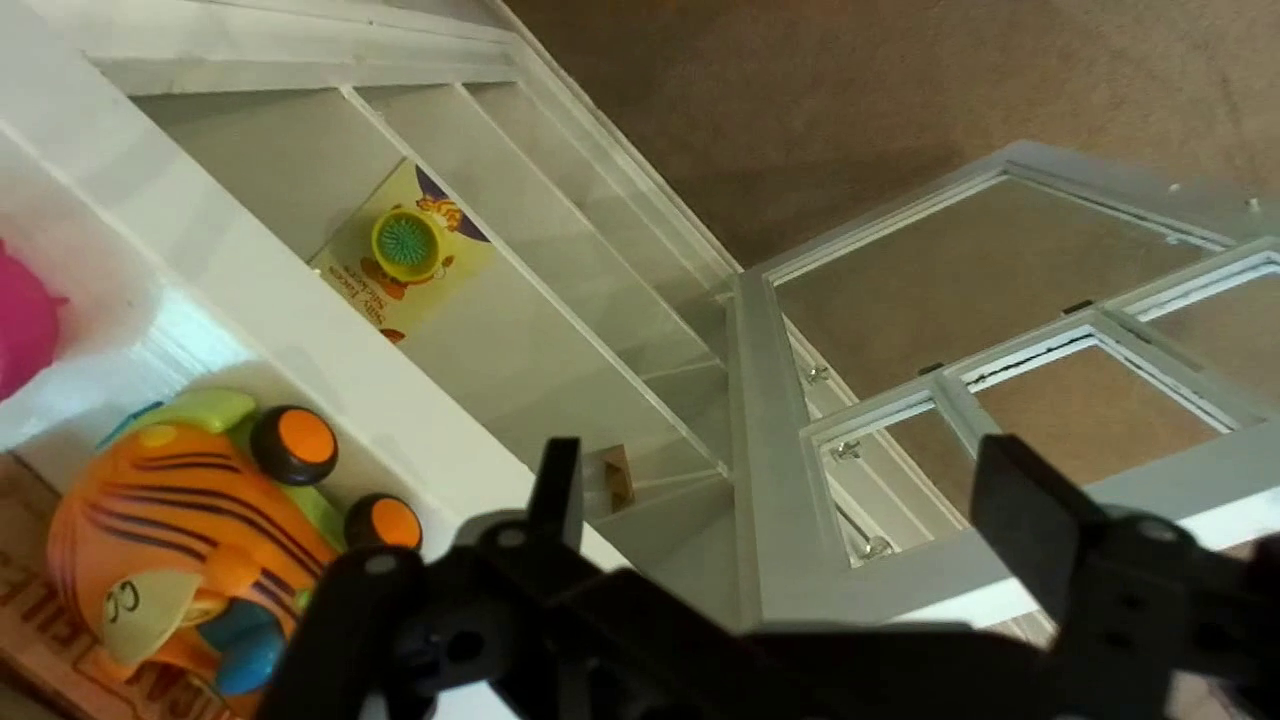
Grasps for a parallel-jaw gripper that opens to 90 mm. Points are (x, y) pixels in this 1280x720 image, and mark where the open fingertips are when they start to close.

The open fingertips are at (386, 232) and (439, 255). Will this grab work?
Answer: No

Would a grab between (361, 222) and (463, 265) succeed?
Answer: Yes

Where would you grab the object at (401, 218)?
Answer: [[382, 198], [446, 284]]

